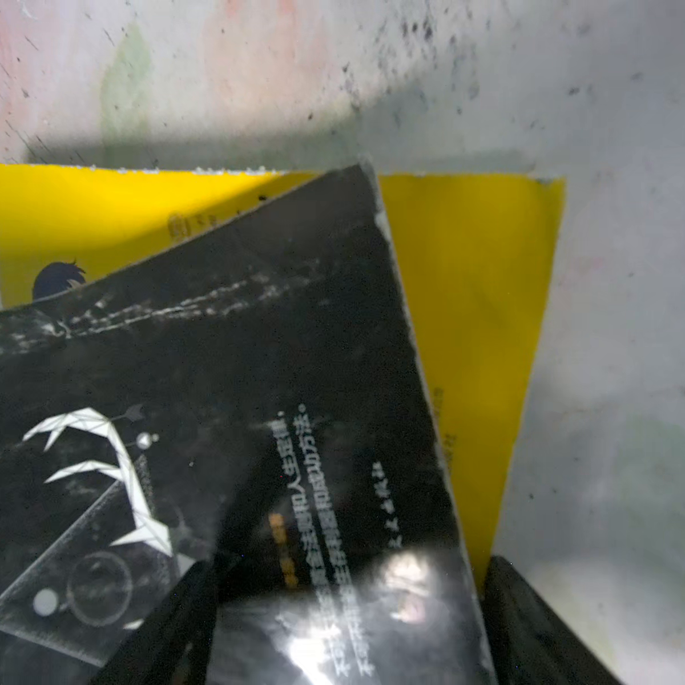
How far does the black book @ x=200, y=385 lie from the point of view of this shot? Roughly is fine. 9 centimetres.
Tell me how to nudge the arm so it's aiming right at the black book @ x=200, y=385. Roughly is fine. 3 centimetres to the left, 4 centimetres up.
